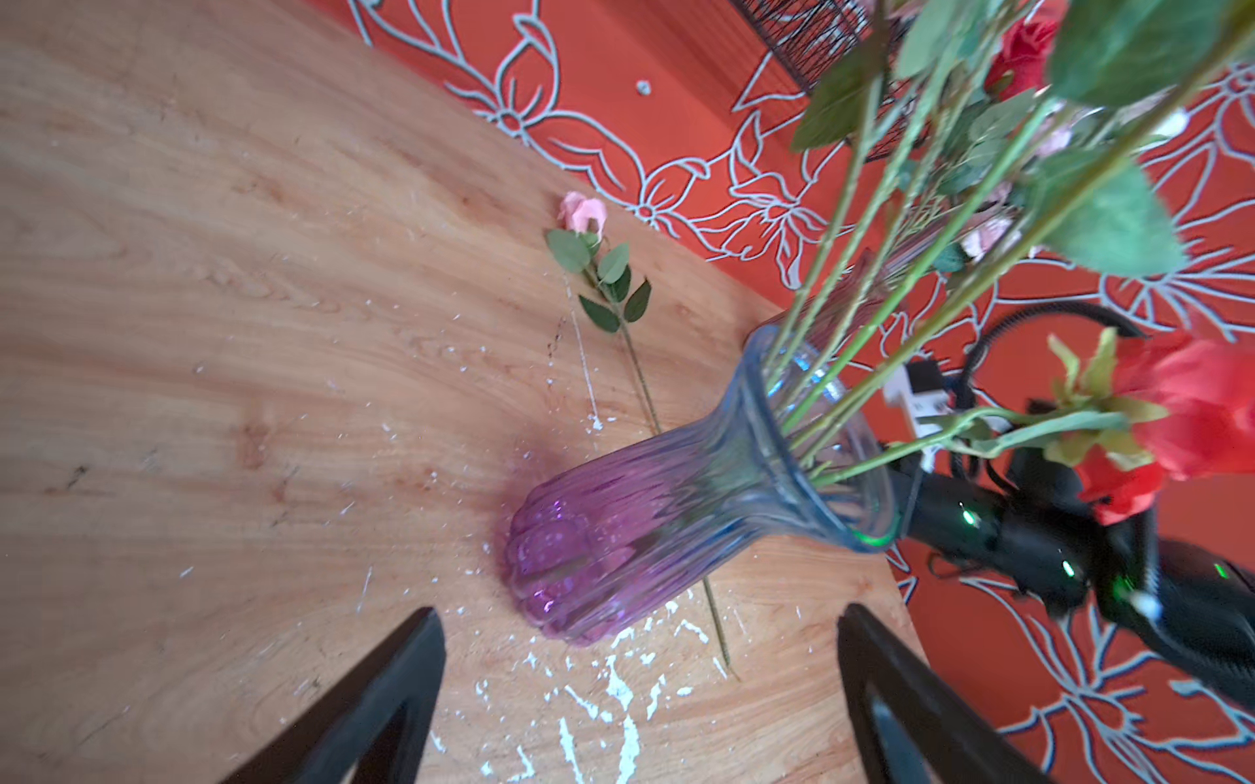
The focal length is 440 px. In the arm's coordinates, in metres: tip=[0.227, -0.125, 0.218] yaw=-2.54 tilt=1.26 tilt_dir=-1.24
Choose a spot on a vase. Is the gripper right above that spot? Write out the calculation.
Vase: pixel (634, 524)
Where the gripper would land: (362, 713)
Gap right in the image ≈ 0.077 m
Gap up in the image ≈ 0.071 m
Image right, in the arm's axes = (cos(yaw), sin(yaw)) = (cos(-2.54), sin(-2.54)) = (-0.824, -0.566)
Image up, in the arm's axes = (-sin(yaw), cos(yaw)) = (0.566, -0.824)
Move = gap right × image right + gap up × image up = 0.077 × (-0.824, -0.566) + 0.071 × (0.566, -0.824) = (-0.023, -0.102) m
New position = tip + move = (0.227, -0.125) + (-0.023, -0.102) = (0.204, -0.227) m
Distance to move = √((-0.023)² + (-0.102)²) = 0.105 m
Lined up (within 0.02 m)? 0.105 ≥ 0.02, so no
